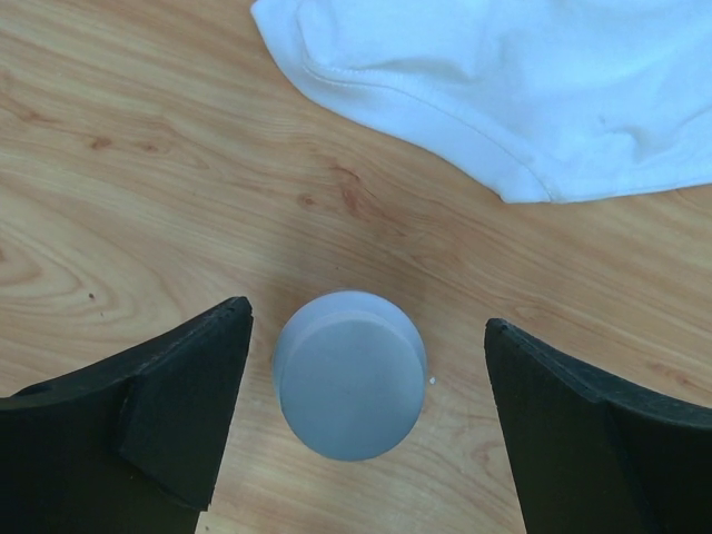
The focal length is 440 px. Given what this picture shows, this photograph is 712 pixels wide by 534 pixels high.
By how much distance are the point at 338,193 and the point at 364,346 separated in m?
0.107

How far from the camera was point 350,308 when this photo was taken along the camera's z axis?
0.121 meters

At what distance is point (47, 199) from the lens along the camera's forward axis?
0.196 m

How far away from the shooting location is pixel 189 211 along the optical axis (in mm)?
200

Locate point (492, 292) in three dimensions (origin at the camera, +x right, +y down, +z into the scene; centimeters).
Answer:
(6.2, 1.0, 20.8)

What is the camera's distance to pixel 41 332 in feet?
0.639

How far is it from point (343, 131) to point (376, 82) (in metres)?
0.027

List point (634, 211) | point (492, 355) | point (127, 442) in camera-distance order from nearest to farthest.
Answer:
point (127, 442) → point (492, 355) → point (634, 211)

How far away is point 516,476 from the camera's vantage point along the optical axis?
0.115 m

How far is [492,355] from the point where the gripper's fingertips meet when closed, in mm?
44

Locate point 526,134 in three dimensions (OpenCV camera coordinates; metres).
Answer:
(0.077, -0.064, 0.202)

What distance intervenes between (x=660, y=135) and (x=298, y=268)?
0.590ft

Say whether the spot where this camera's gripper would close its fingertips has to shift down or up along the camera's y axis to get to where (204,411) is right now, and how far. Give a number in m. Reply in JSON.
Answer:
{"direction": "down", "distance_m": 0.018}

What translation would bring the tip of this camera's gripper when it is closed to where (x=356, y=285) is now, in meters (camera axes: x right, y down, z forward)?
(-0.002, -0.012, 0.055)

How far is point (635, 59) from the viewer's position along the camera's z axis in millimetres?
189

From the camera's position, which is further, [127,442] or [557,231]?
[557,231]

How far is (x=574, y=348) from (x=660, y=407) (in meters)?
0.146

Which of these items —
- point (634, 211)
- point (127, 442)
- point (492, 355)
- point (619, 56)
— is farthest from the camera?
point (634, 211)

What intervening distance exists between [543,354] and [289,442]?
0.446 feet

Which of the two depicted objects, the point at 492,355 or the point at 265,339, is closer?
the point at 492,355

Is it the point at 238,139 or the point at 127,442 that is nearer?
the point at 127,442

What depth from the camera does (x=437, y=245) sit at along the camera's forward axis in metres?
0.207

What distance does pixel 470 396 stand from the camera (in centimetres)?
20.6

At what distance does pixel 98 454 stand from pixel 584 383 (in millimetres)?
90

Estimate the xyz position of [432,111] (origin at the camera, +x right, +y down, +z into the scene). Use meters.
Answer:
(0.032, -0.074, 0.202)

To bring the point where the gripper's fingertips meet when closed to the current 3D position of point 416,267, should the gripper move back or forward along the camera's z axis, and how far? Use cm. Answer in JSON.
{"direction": "forward", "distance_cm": 5.6}

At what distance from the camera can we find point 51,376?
0.639 feet
